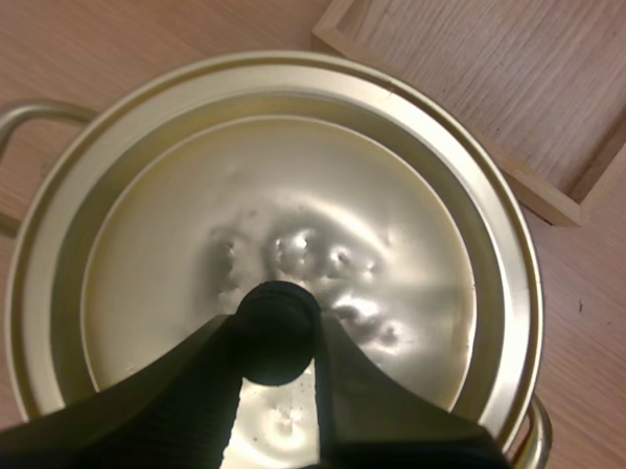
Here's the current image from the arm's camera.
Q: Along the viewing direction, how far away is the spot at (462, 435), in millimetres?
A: Its depth is about 54 mm.
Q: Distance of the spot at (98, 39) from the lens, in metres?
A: About 0.211 m.
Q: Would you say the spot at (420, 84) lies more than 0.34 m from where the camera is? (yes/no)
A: no
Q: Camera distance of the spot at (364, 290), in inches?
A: About 5.6 in.
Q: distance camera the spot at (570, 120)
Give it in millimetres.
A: 205 mm, roughly.
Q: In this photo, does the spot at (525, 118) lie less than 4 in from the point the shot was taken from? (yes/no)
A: no
